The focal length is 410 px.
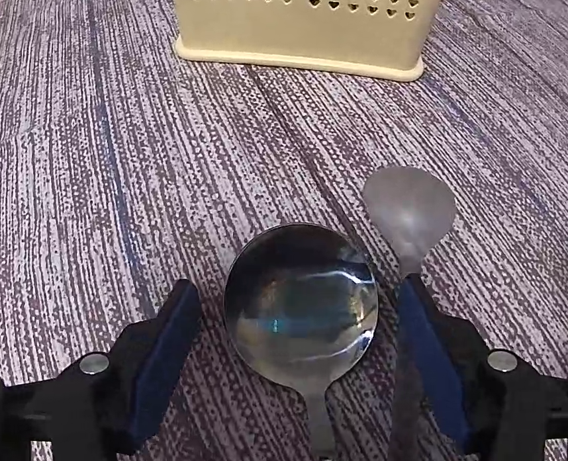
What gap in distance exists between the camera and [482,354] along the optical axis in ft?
0.260

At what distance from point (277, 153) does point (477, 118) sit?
101 mm

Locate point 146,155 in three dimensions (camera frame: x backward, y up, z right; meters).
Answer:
(-0.159, 0.030, -0.057)

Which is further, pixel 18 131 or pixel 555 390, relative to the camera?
pixel 18 131

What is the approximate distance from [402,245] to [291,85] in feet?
0.307

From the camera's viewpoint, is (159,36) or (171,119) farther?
(159,36)

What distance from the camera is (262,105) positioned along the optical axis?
0.175 m

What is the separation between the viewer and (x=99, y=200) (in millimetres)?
147

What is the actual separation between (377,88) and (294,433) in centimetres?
15.5

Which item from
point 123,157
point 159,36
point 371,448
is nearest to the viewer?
point 371,448

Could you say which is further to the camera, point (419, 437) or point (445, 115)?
point (445, 115)

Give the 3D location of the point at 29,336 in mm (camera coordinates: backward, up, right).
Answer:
(-117, -39, -87)

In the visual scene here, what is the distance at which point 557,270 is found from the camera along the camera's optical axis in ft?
0.444

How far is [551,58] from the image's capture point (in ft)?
0.700

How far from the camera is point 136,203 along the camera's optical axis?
14.7cm

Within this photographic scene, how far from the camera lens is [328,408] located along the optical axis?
113 mm

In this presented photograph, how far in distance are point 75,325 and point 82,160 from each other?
73mm

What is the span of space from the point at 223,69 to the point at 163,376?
151 mm

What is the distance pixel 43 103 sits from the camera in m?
0.175

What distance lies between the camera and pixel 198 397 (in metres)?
0.113

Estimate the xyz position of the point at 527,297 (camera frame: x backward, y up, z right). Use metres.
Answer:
(-0.130, -0.027, 0.089)

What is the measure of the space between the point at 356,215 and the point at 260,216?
0.035 meters

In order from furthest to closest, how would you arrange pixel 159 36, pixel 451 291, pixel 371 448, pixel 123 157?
pixel 159 36 > pixel 123 157 > pixel 451 291 > pixel 371 448
